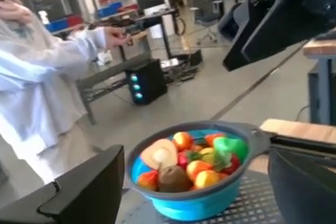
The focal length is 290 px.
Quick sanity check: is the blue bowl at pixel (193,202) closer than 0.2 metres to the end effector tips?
no
